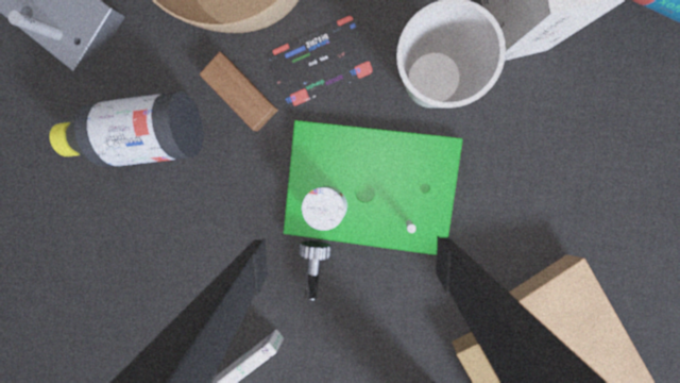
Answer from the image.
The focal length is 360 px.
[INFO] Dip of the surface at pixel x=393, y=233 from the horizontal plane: 0 deg
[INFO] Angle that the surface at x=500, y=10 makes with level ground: 90 deg
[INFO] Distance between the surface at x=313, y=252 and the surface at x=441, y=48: 20.7cm
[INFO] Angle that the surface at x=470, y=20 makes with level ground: 82 deg
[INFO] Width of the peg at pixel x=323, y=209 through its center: 3.6cm
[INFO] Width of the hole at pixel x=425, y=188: 0.9cm
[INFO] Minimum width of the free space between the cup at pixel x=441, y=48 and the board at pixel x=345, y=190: 2.4cm
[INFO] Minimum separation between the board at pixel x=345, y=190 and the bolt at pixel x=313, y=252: 0.4cm
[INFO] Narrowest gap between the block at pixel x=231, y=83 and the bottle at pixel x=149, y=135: 2.0cm
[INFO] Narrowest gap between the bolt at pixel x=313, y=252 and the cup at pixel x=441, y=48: 14.7cm
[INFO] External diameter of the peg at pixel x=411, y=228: 0.7cm
